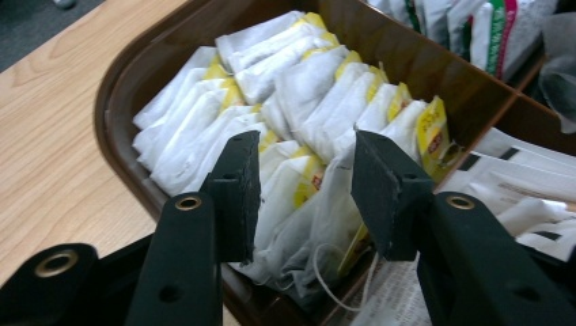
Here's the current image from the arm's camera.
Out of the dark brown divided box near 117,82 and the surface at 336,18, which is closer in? The dark brown divided box near 117,82
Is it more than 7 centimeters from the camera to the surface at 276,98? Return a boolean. True
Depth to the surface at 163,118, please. 13.2 centimeters
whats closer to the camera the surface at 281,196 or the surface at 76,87 The surface at 281,196
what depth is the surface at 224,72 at 15.3 centimeters
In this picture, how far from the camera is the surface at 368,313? 10.0 centimeters
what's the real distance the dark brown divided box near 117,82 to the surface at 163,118 2.3 centimeters
